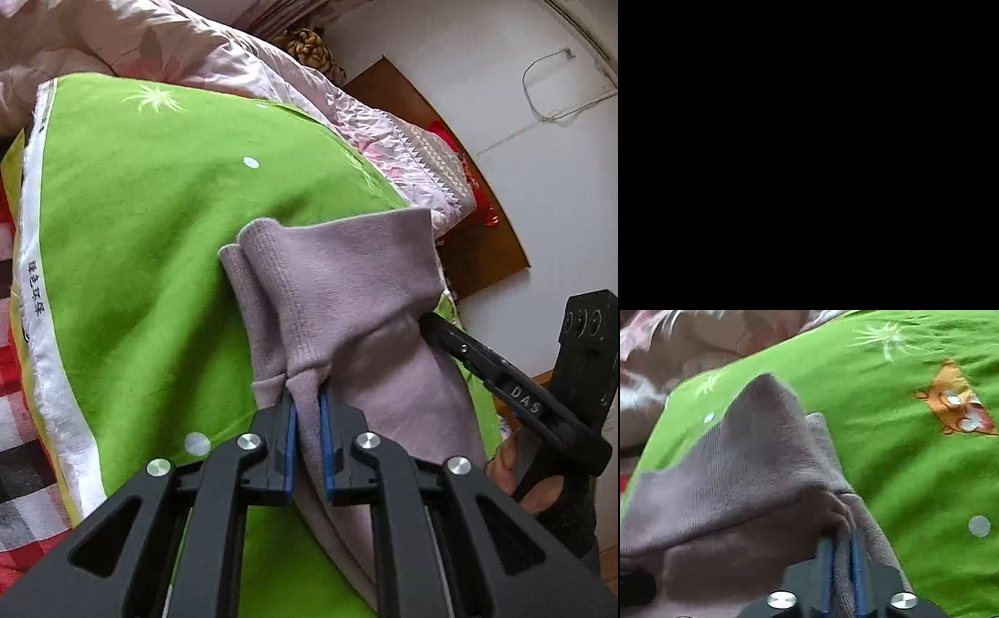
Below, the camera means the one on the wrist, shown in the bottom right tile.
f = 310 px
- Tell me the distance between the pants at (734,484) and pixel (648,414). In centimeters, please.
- 46.3 cm.
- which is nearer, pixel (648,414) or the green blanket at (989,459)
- The green blanket at (989,459).
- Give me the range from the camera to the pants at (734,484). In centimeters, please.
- 13.7 cm.
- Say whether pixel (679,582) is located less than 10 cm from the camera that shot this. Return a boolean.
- False
